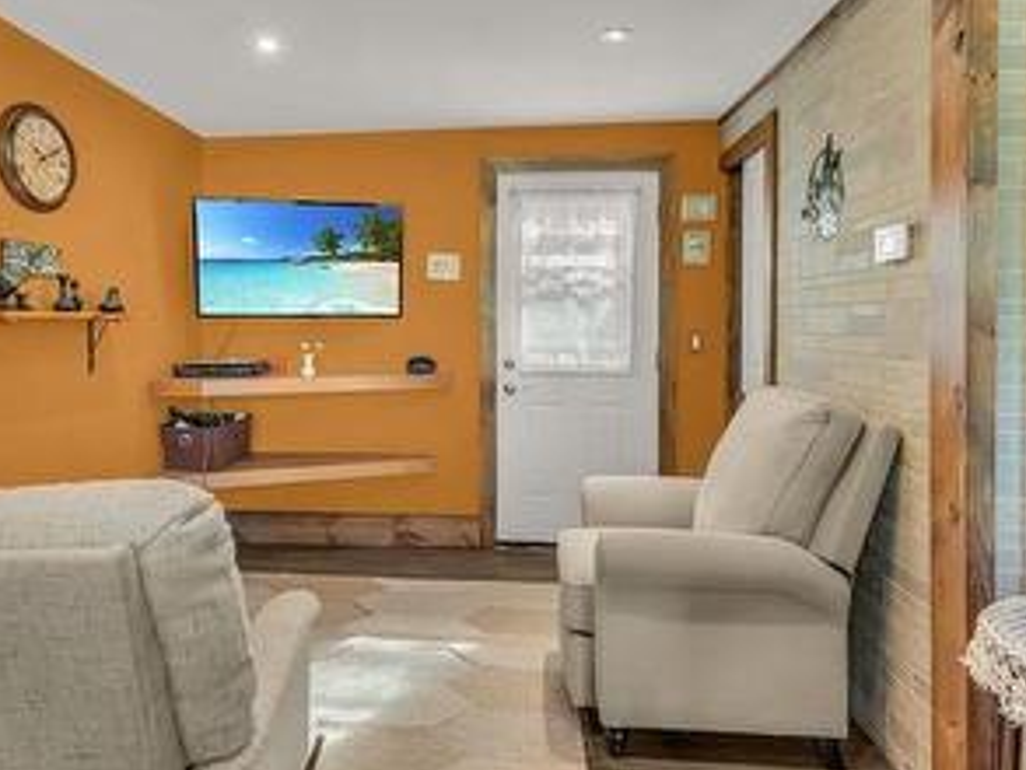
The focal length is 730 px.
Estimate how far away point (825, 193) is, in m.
2.516
